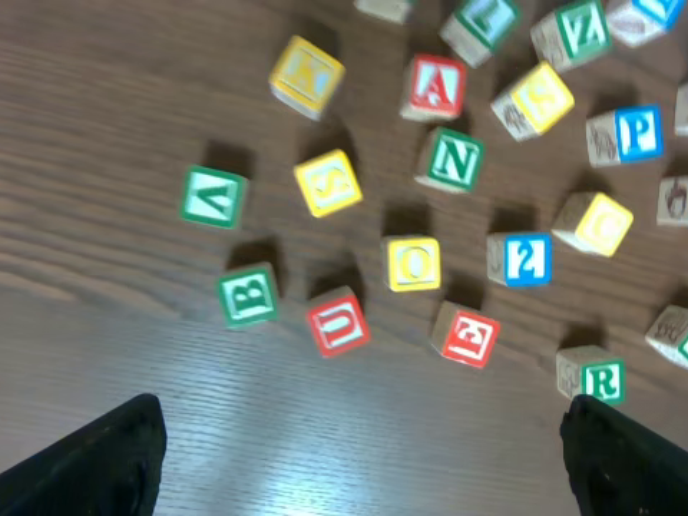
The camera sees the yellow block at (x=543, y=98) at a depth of 27 cm.
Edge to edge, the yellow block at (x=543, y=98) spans 3 cm.
